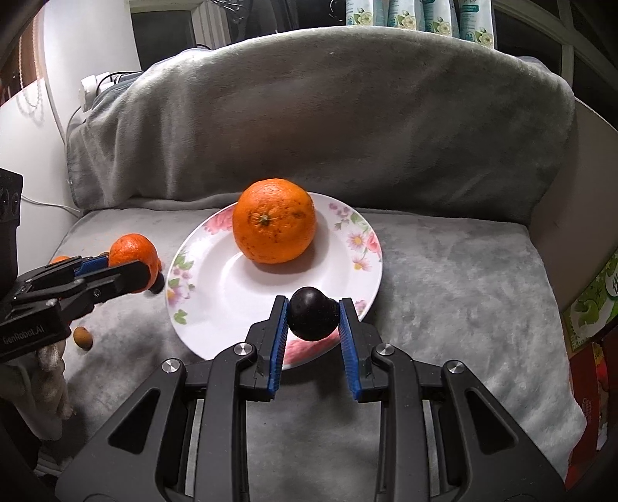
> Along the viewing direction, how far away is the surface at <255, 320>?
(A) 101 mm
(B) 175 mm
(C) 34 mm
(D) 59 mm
(B)
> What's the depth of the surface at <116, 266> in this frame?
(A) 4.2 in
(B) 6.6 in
(A)
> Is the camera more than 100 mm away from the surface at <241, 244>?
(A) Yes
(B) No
(A)
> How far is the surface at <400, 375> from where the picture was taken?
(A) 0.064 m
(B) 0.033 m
(A)
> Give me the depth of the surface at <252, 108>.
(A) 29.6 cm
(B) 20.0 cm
(B)
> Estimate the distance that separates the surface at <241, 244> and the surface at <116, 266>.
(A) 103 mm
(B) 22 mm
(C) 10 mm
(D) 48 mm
(A)
